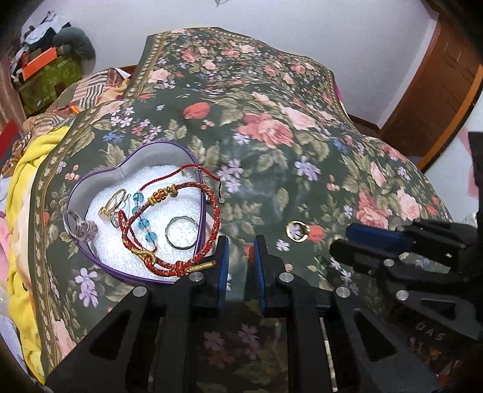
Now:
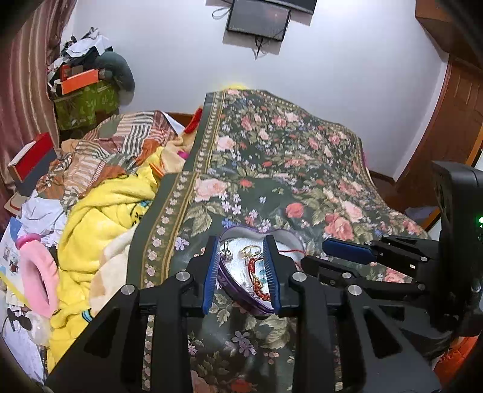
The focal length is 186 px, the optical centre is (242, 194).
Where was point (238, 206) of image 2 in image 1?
[129, 118]
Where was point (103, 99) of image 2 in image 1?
[64, 73]
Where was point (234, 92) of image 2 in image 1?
[179, 30]
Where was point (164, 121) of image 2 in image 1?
[118, 76]
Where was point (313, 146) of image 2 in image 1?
[269, 72]
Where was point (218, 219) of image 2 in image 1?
[101, 135]
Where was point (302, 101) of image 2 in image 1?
[271, 43]
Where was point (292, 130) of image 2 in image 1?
[245, 59]
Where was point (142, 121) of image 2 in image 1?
[96, 82]
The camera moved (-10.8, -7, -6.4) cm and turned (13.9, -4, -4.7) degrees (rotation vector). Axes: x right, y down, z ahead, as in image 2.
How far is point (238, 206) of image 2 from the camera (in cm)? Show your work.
Match in image 1: (129, 118)
Lens distortion: too large to triangulate
Depth by eye ≈ 26.4 cm
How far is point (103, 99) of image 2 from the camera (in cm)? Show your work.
Match in image 1: (64, 73)
Lens distortion: too large to triangulate
Depth by eye ≈ 95.6 cm
